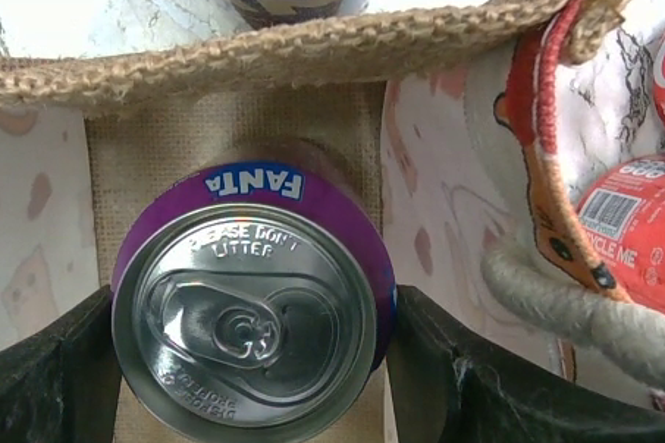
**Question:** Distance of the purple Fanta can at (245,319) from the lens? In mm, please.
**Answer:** 117

